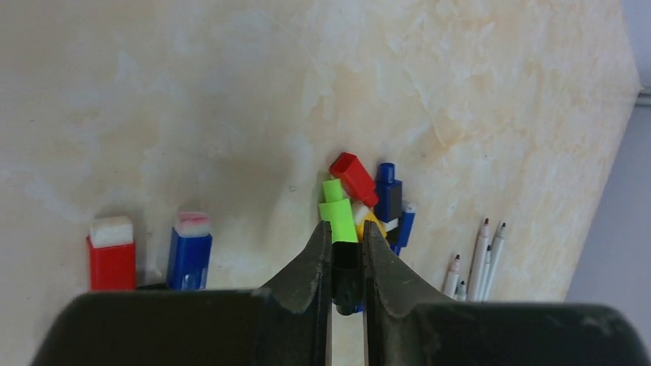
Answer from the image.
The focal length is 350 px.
what depth is the black pen cap at pixel (347,265) at
Answer:
Around 5.0 inches.
